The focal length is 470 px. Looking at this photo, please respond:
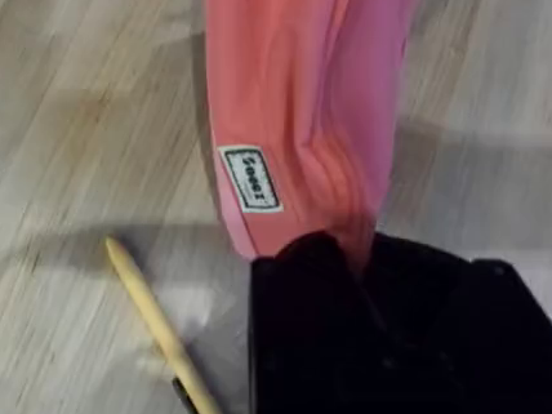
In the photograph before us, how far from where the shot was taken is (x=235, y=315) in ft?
0.845

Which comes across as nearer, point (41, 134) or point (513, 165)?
point (41, 134)

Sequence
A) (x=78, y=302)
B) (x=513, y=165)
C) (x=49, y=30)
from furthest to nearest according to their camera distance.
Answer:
1. (x=513, y=165)
2. (x=49, y=30)
3. (x=78, y=302)

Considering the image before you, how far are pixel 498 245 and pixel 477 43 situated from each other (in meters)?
0.130

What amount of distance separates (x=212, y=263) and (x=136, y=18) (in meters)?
0.155

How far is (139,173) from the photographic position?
0.262m

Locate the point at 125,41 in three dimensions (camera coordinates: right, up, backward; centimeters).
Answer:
(-9.0, 9.9, -27.4)

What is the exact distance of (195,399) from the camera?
9.38 inches

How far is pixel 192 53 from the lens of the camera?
0.917 feet

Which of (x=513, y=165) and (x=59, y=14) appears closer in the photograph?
(x=59, y=14)

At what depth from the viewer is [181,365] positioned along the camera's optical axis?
240 mm

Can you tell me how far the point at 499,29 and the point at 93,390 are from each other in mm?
329

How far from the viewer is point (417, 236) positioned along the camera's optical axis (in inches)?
11.15

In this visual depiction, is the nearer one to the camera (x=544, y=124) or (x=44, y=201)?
(x=44, y=201)

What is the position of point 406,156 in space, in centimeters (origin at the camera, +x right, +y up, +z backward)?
(7.9, 3.0, -29.1)

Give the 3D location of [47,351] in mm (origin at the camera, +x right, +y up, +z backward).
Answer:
(-120, -76, -238)

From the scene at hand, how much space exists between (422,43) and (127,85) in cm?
18.7

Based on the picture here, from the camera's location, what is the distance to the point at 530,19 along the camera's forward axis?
322 mm

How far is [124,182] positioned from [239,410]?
0.139m

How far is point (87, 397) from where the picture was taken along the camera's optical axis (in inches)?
9.36

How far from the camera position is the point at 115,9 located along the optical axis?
0.908 feet

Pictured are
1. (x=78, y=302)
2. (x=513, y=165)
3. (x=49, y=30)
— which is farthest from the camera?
(x=513, y=165)

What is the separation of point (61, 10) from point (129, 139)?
0.298 feet
